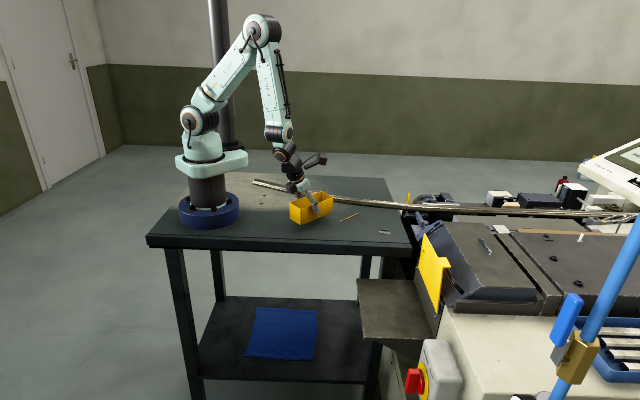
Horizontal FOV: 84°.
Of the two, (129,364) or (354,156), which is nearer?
(129,364)

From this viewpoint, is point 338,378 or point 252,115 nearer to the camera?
point 338,378

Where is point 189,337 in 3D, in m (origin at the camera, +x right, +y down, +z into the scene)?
(-0.429, 0.452, 1.170)

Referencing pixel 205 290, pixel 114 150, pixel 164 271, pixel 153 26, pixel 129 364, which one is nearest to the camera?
pixel 129 364

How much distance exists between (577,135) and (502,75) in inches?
49.26

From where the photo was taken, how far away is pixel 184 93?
161.69 inches

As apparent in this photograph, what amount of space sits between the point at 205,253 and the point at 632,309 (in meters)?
2.180

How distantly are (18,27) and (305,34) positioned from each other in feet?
8.169

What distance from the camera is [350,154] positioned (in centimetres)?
437.1

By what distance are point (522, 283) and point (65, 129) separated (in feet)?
13.039

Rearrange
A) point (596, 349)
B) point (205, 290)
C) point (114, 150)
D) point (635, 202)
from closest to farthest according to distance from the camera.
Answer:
point (596, 349), point (635, 202), point (205, 290), point (114, 150)

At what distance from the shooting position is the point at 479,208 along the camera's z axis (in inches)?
44.74

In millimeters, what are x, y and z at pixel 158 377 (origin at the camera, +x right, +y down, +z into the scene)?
(-703, 773, 1548)

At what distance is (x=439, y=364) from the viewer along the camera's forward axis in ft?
2.219

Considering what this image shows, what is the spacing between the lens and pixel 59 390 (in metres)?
1.477

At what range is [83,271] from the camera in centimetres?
217.2

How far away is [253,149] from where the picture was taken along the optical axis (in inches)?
173.03

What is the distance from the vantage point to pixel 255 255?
2.390 meters

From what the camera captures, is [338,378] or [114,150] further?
[114,150]

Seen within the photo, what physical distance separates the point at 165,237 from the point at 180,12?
365.1 cm

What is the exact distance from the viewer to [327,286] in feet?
6.998

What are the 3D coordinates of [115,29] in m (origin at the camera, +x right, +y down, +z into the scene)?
(-2.203, -1.837, 3.831)

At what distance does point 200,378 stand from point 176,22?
3749mm
